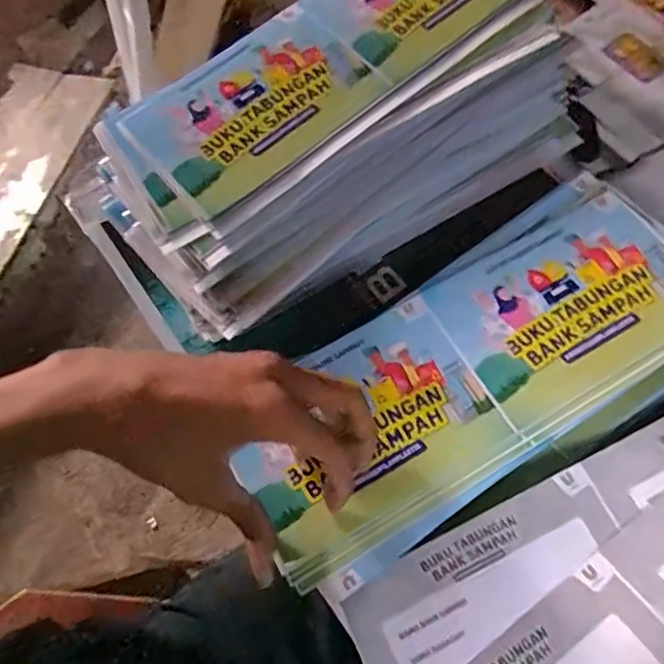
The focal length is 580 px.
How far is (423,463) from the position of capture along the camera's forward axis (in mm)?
330

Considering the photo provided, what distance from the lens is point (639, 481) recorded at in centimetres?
31.3

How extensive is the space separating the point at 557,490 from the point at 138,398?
227 mm

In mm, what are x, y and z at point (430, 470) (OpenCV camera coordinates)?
(57, 79, 328)

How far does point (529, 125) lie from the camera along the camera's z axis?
1.446ft

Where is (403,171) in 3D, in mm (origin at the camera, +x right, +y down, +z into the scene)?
(50, -111, 401)

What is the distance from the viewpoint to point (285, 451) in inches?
13.52

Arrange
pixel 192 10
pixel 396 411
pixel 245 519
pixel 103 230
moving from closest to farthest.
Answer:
pixel 245 519 → pixel 396 411 → pixel 103 230 → pixel 192 10

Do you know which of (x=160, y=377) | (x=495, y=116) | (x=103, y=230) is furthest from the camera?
(x=103, y=230)

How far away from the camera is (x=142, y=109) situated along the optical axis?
0.40 m

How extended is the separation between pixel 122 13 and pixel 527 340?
3.617 ft

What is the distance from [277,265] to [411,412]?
126mm

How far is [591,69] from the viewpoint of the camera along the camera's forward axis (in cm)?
48.2

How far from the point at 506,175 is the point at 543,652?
331mm

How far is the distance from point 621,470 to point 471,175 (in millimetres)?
240

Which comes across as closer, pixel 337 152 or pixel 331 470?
pixel 331 470

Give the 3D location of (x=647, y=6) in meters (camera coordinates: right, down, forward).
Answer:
(0.281, -0.290, 0.506)

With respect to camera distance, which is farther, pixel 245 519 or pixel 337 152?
pixel 337 152

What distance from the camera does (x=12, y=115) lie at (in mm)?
1448

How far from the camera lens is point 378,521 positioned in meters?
0.32

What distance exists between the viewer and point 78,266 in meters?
1.31

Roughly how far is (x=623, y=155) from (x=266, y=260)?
0.30 metres

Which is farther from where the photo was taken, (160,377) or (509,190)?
(509,190)
